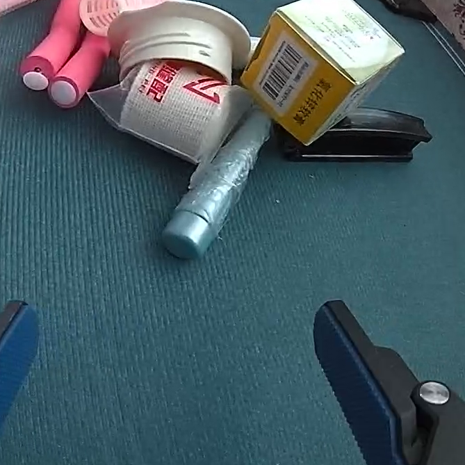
Q1. Which vertical direction in the image is the yellow box near (320, 54) from the blue-grey tube? Answer up or down.
A1. up

Q2. which direction does the blue-grey tube need to be dragged to reach the yellow box near (320, 54), right or left?
A2. right

Q3. Is the blue-grey tube narrow enough to fit between the fingers when they open to 0.69cm?
A3. no

